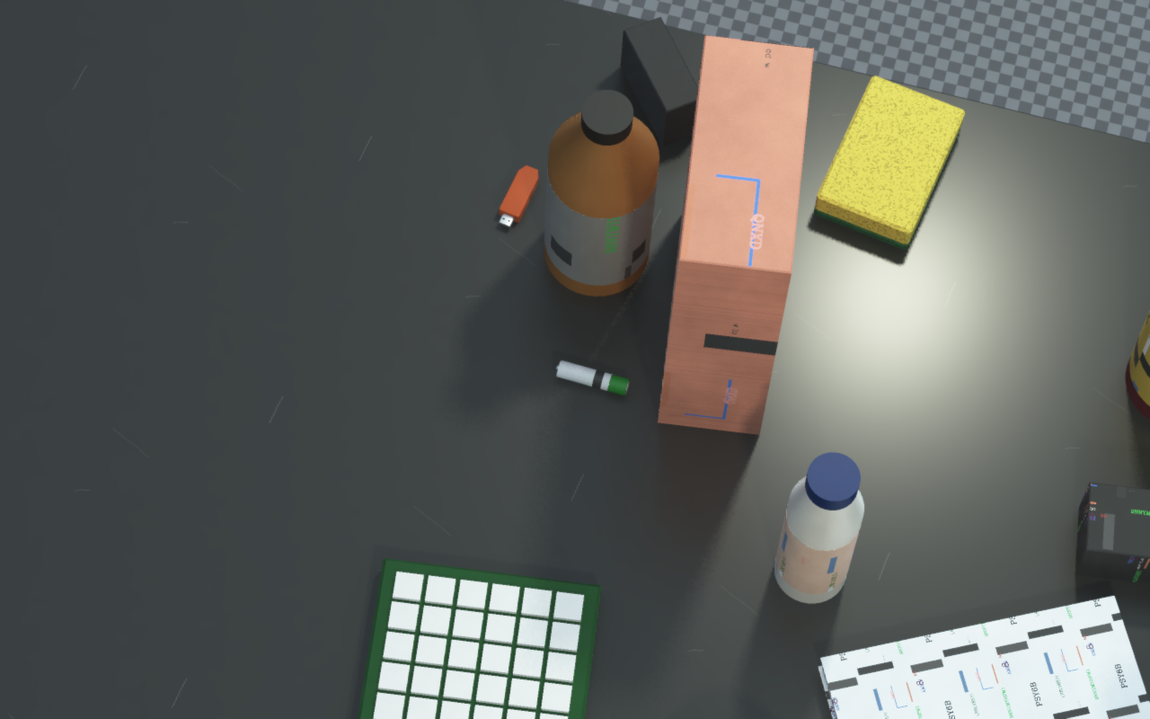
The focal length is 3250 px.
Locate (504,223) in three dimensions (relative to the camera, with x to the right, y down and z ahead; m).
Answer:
(-0.044, -0.085, 2.027)

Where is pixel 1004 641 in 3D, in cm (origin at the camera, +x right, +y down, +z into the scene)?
(25.2, 16.5, 190.4)

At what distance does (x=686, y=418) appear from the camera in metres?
1.965

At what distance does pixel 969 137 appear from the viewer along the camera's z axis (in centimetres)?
207.1

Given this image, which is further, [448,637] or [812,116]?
[812,116]

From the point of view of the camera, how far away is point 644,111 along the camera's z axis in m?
2.071

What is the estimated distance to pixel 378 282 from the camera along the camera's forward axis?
201.2 cm

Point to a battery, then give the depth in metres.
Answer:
[592,377], 1.977 metres

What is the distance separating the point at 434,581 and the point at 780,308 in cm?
26.7

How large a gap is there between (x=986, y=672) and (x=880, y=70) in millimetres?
1161

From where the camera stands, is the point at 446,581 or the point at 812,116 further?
the point at 812,116

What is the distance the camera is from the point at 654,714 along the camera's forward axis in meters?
1.894

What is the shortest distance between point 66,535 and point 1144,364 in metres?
0.652

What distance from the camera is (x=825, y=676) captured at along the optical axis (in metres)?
1.904

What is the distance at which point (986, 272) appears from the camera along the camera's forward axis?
6.656 feet

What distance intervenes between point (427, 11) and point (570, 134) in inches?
9.33

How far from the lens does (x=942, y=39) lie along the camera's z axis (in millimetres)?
2983
